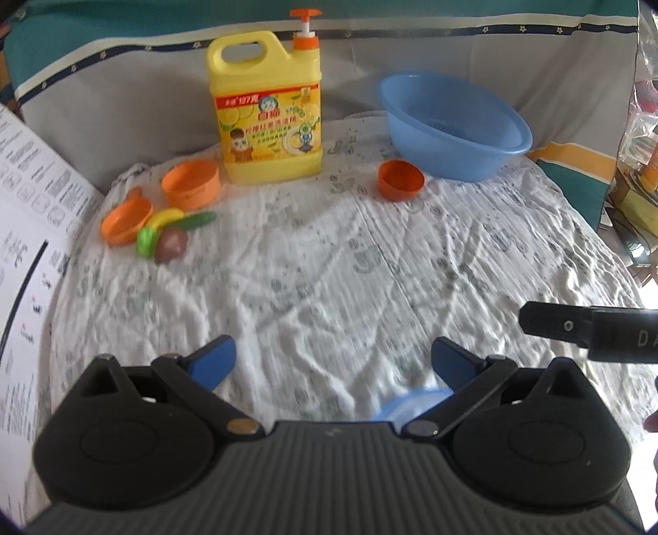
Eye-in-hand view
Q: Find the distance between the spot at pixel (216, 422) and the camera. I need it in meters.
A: 0.06 m
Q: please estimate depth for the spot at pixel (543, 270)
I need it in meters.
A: 0.33 m
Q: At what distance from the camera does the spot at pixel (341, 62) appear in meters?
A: 0.48 m
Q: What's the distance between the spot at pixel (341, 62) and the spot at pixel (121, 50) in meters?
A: 0.41 m
